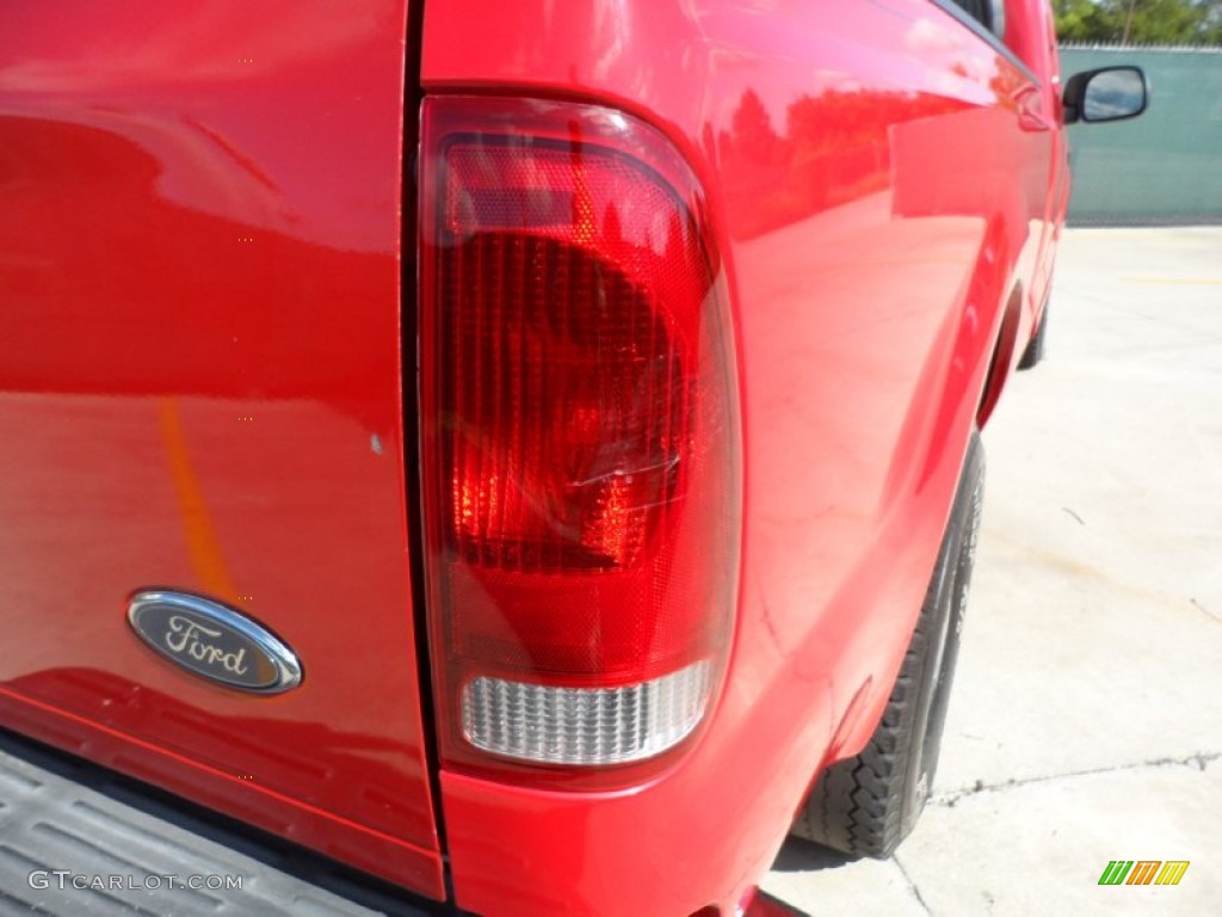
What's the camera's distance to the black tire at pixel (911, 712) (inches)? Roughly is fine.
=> 80 inches
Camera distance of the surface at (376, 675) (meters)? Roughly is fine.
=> 1.32 meters
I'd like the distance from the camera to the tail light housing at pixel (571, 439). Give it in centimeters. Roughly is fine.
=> 123 centimeters
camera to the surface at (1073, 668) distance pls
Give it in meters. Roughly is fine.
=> 2.81 meters
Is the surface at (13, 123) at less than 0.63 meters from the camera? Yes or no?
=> No
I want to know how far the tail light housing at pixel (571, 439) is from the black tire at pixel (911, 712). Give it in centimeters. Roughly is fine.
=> 93 centimeters
